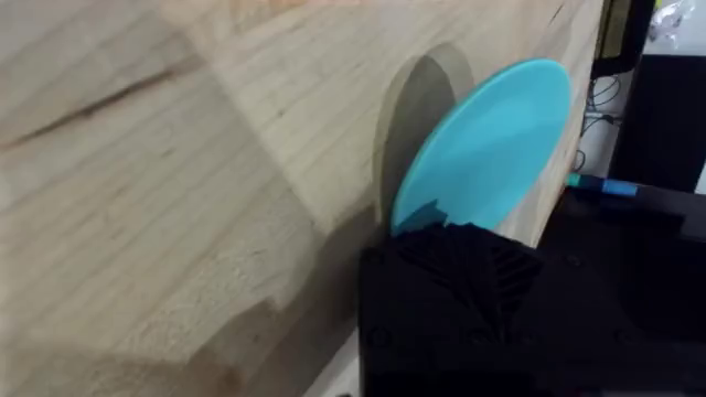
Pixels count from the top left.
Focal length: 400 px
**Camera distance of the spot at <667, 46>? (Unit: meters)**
Roughly 1.807 m from the viewpoint.

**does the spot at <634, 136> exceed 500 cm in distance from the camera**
No.

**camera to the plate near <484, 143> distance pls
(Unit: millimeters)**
About 179 mm from the camera.

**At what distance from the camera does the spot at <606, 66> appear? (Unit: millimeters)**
Maybe 902 mm.

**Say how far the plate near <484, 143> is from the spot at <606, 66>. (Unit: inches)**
Just about 36.7 in.

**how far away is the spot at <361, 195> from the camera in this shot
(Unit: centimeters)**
It's roughly 15.6 cm from the lens.

